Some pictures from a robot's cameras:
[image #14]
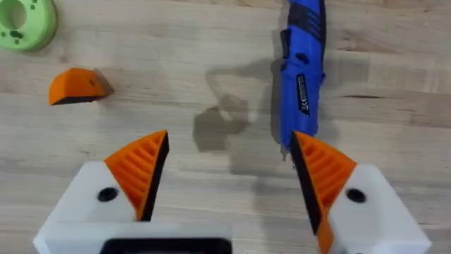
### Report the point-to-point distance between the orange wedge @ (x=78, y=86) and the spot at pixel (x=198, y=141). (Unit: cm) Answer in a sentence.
The distance is about 16.2 centimetres.

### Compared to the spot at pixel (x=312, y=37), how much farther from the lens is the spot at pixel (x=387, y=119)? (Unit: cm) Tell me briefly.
by 5.2 centimetres

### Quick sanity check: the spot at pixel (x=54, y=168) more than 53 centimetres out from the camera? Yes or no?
No

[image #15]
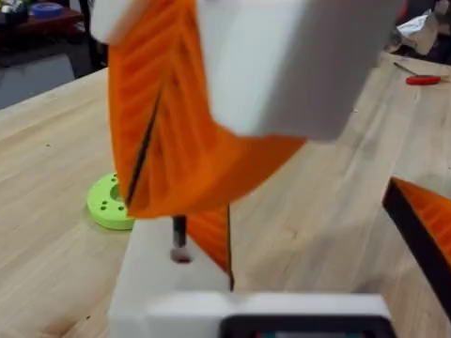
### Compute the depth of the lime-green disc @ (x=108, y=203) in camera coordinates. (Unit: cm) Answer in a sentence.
It's about 38.3 centimetres away.

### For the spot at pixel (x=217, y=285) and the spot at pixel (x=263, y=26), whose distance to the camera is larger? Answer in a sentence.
The spot at pixel (x=217, y=285) is deeper.

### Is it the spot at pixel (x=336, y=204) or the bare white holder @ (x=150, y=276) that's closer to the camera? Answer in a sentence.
The bare white holder @ (x=150, y=276) is the nearer one.

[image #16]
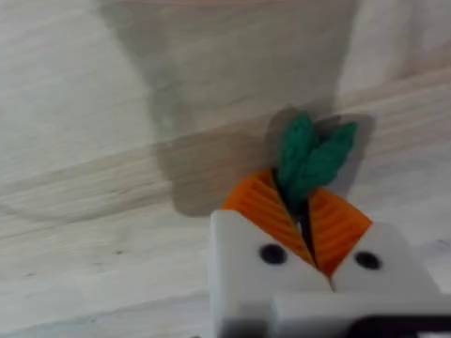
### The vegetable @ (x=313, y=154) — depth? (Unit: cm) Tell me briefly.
Depth: 18.9 centimetres.

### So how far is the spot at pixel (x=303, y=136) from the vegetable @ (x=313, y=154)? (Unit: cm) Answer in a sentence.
My estimate is 1.1 centimetres.

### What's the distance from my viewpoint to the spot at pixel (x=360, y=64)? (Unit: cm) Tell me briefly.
Close to 16.5 centimetres.

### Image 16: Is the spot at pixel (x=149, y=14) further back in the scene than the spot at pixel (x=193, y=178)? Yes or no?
No

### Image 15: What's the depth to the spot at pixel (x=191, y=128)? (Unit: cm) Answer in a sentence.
It's 10.2 centimetres away.

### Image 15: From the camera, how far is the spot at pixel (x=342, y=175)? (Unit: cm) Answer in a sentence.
The camera is 47.1 centimetres from the spot at pixel (x=342, y=175).

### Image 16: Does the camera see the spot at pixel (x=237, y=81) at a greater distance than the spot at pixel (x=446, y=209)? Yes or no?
No

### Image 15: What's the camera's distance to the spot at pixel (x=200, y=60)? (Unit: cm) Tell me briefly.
Looks like 9.8 centimetres.

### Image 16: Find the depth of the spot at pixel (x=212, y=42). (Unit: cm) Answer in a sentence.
It's roughly 15.0 centimetres from the lens.

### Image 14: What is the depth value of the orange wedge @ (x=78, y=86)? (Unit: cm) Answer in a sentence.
Its depth is about 29.9 centimetres.

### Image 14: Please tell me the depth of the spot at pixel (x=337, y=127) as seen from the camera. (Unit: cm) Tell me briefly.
35.7 centimetres or so.

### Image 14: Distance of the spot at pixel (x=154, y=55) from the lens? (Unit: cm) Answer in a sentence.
It's roughly 34.5 centimetres from the lens.

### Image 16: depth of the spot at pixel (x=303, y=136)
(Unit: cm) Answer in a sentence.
The camera is 18.7 centimetres from the spot at pixel (x=303, y=136).

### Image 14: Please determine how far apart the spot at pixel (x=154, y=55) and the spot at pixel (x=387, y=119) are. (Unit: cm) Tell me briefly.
Just about 32.9 centimetres.

